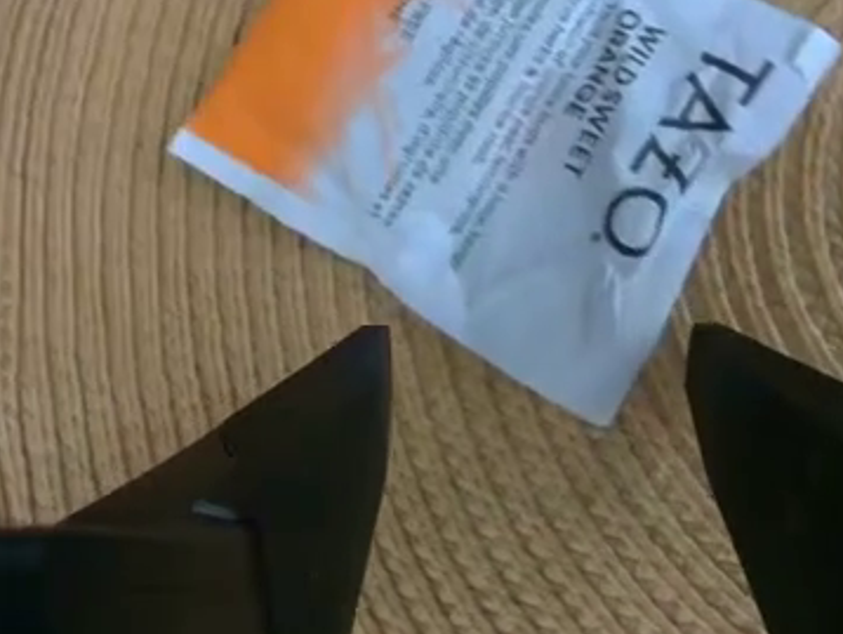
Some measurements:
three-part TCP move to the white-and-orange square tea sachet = Left 0.01 metres / up 0.03 metres / forward 0.02 metres.
